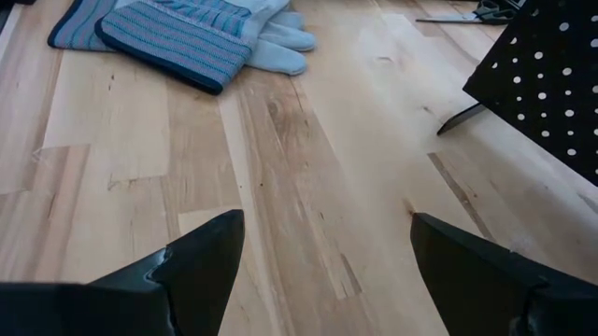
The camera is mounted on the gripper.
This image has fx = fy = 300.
fingertips to the peg board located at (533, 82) (cm; use signs: + is right and down and forward): [20.3, -3.4, 19.0]
